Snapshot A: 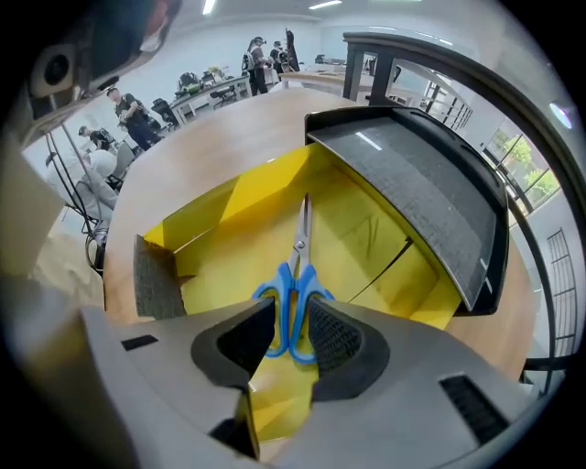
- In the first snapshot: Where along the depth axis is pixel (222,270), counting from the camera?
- about 14.4 centimetres
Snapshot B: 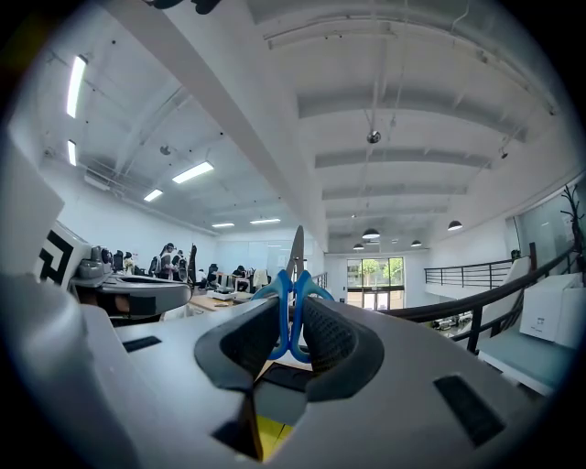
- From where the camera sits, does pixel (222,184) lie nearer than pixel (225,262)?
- yes
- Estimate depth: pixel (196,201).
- about 509.7 centimetres
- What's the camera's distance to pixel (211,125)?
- about 208.1 centimetres
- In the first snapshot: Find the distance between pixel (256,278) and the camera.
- about 14.1 centimetres
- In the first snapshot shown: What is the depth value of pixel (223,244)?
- about 14.6 centimetres
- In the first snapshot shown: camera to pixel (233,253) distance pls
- about 14.3 centimetres
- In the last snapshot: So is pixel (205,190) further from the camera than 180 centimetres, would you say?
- yes
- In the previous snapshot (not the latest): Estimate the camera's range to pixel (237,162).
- about 21.2 centimetres
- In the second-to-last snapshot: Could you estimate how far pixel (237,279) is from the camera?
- about 14.1 centimetres
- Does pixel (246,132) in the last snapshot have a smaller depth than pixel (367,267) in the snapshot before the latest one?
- no
